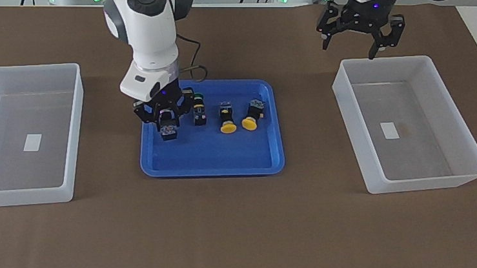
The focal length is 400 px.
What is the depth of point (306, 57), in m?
1.135
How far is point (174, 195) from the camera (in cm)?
88.9
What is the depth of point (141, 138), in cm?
94.4
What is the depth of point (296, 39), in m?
1.178
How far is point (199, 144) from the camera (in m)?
0.964
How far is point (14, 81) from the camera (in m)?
1.056
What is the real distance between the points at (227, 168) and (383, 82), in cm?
51.5
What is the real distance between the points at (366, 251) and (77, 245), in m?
0.603
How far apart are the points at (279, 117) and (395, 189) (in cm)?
30.1
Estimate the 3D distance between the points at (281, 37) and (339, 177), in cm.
44.4
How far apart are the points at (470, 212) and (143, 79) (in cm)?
78.2
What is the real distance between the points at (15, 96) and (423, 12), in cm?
123.3
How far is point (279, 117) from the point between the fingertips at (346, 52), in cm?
26.8
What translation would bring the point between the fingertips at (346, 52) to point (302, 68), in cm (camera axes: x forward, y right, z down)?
30.6, -0.7, 2.2
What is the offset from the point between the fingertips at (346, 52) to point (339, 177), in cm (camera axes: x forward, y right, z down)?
12.1, 3.0, 28.3
